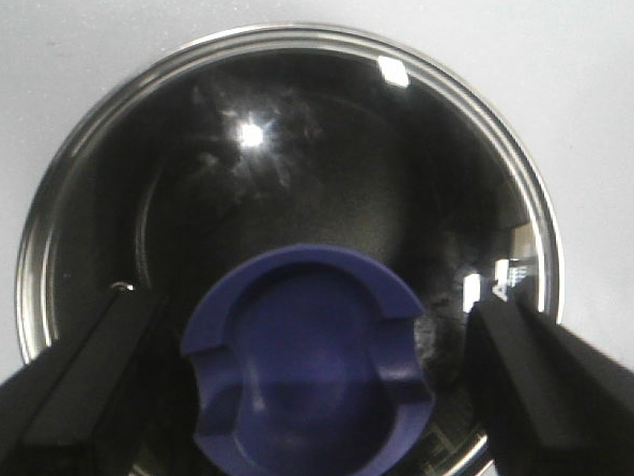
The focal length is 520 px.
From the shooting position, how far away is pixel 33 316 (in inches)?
6.32

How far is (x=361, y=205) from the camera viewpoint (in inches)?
9.74

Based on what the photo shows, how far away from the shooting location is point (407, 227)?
0.249 meters

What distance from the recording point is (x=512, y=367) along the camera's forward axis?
0.090 m

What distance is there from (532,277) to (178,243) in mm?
151

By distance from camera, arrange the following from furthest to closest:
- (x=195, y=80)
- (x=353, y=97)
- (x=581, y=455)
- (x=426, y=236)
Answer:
(x=426, y=236) → (x=353, y=97) → (x=195, y=80) → (x=581, y=455)

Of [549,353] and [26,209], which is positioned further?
[26,209]

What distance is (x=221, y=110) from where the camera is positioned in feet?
0.736

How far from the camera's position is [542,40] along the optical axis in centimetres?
24.5

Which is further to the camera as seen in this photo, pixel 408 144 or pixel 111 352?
pixel 408 144

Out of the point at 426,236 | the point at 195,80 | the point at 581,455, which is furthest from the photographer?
the point at 426,236

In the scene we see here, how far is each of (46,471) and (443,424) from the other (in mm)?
162

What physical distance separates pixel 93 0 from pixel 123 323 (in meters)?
0.184

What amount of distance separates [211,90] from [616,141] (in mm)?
197

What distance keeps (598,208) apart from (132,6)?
0.240 meters

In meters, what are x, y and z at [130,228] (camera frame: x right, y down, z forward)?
(-0.081, -0.004, 0.229)

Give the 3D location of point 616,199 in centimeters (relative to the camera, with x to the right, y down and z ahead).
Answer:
(15.0, -1.9, 26.3)

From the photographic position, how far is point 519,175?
0.190 meters

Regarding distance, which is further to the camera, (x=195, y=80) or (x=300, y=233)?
(x=300, y=233)

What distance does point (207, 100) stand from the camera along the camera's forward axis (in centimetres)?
21.0

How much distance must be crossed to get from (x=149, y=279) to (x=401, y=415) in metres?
0.153

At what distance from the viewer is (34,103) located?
9.10 inches

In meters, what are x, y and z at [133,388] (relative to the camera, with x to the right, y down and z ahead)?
(-0.030, 0.025, 0.089)
